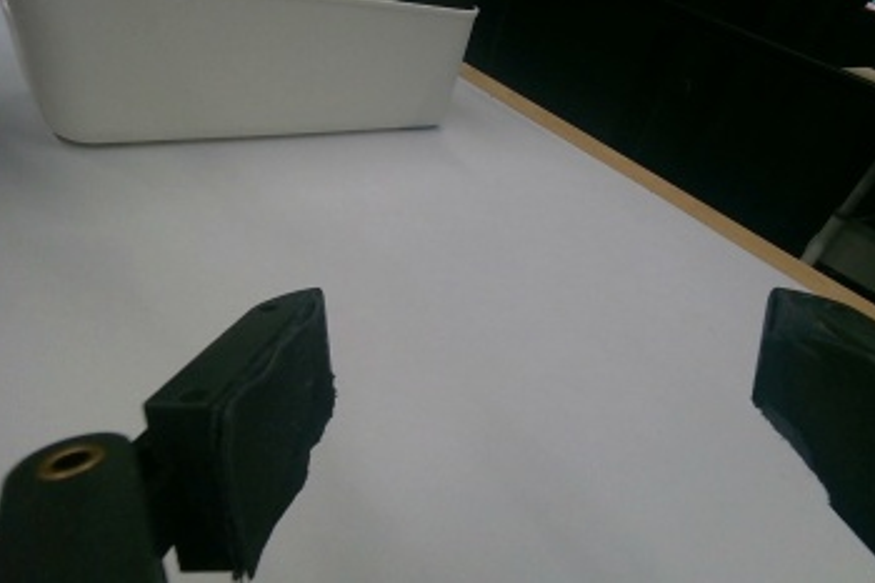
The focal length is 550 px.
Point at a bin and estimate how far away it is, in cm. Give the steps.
Position in the image: (238, 68)
Edge pixels: (21, 63), (458, 63)
Apparent size = 458 - 21 = 437 px
Actual size: about 25.9 cm
Depth = focal length * actual size / apparent size = 550 * 25.9 / 437 = 32.6 cm
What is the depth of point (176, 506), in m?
0.063
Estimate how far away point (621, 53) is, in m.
1.508
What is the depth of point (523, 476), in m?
0.207
